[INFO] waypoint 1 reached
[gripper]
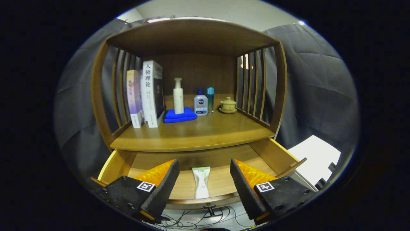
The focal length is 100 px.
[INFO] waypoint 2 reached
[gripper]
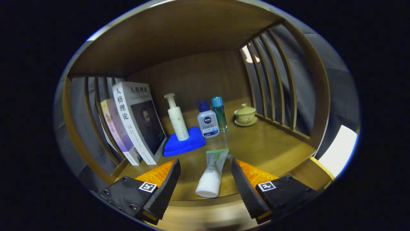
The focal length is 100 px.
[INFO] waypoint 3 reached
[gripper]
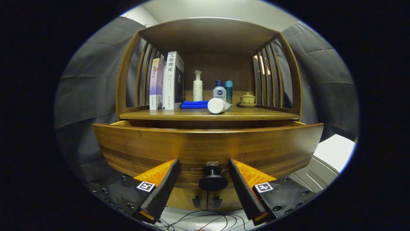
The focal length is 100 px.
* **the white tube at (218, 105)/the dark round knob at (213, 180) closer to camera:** The dark round knob.
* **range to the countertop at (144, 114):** 23.3 cm.
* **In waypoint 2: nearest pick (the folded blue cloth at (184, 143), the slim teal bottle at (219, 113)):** The folded blue cloth.
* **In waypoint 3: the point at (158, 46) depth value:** 35.6 cm.
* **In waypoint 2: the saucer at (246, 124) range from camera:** 35.5 cm.
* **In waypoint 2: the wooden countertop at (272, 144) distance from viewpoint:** 22.4 cm.
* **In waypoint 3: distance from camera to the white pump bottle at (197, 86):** 43.9 cm.
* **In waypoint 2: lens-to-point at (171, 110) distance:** 31.4 cm.
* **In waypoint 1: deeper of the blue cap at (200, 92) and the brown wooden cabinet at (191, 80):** The brown wooden cabinet.
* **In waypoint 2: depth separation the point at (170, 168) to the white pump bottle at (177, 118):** 20.5 cm.
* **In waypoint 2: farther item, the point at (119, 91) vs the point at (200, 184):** The point at (119, 91).
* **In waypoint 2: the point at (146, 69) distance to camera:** 35.4 cm.
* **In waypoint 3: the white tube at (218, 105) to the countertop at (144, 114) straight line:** 18.6 cm.
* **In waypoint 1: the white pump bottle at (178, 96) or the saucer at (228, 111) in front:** The white pump bottle.
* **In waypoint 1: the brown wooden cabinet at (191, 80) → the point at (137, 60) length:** 33.7 cm.
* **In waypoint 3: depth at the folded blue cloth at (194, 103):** 39.5 cm.
